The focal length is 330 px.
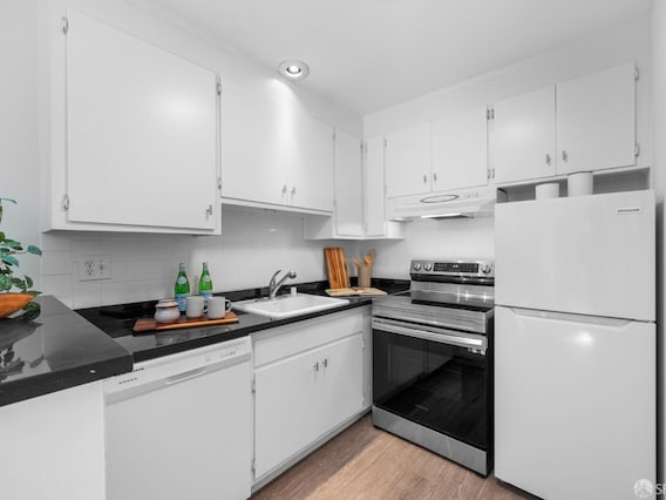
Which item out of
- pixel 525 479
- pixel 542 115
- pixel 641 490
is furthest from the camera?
pixel 542 115

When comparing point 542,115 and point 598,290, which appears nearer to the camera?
point 598,290

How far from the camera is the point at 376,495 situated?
5.50 ft

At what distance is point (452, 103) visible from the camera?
93.1 inches

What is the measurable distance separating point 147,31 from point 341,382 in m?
2.18

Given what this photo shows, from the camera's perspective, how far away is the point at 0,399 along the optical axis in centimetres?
47

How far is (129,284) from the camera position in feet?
5.84

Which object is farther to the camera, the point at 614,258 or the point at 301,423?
the point at 301,423

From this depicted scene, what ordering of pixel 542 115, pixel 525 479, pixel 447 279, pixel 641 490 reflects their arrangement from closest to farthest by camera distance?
1. pixel 641 490
2. pixel 525 479
3. pixel 542 115
4. pixel 447 279

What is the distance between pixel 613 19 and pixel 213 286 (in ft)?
8.84

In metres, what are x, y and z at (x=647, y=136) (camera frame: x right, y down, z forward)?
(1.60, -0.57, 1.64)

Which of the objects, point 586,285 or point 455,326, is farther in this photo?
point 455,326

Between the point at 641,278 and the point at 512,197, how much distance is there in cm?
108

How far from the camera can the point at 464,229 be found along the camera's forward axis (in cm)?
250

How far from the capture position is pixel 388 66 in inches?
83.5

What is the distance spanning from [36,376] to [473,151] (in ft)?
7.80

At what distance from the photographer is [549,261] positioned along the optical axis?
1.57 metres

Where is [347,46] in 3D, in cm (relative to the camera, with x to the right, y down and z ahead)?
(9, -119, 191)

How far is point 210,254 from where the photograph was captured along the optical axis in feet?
6.92

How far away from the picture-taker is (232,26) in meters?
1.75

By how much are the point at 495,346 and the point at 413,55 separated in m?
1.77

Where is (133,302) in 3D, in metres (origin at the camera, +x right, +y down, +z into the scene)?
(-1.08, 0.28, 1.79)

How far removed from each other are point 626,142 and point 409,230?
1.48m
